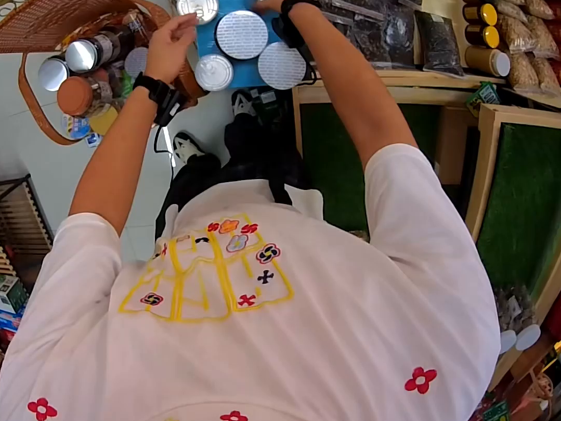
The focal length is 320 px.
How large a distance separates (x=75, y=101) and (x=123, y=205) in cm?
40.6

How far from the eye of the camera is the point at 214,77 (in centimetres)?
67.2

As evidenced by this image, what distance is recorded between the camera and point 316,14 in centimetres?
44.8

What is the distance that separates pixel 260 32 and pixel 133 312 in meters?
0.52

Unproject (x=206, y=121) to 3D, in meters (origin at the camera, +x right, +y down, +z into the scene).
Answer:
(-0.345, -0.428, 1.463)

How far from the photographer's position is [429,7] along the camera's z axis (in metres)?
0.82

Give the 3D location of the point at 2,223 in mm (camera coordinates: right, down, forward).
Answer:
(-1797, 125, 1522)

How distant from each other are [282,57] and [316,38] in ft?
0.52

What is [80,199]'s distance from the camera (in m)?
0.38

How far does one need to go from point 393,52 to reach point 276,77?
0.46 metres

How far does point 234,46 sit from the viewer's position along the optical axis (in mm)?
539

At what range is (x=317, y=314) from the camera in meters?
0.24

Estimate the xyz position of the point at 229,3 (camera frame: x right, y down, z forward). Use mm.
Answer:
(-97, -513, 675)

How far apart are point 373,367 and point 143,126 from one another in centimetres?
43.2

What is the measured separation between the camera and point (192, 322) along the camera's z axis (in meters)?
0.25

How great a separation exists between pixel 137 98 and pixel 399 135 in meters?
0.38

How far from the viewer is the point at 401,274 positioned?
0.820 ft

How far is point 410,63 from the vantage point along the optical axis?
86.6 cm
